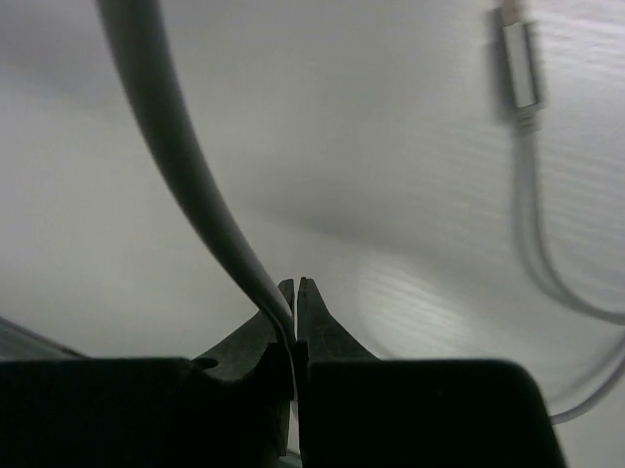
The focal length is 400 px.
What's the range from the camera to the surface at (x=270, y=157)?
0.205 m.
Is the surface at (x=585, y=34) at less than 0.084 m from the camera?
no
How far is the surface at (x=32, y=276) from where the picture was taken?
About 0.274 m.
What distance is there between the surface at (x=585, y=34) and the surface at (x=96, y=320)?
Roughly 0.316 m.
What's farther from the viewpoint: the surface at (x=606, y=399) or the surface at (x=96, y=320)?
The surface at (x=96, y=320) is more distant.
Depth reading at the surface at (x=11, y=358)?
Depth: 0.299 m.
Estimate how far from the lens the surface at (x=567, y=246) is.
Around 0.180 m.
